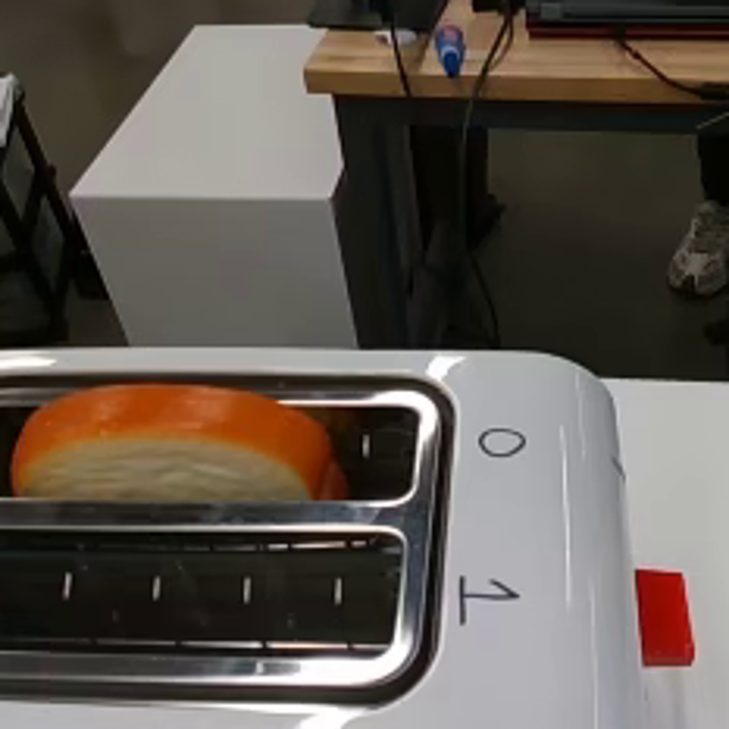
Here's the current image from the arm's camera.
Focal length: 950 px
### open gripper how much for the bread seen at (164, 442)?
3.2 centimetres.

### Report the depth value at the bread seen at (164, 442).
26.2 centimetres.

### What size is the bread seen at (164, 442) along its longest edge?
8.7 centimetres.

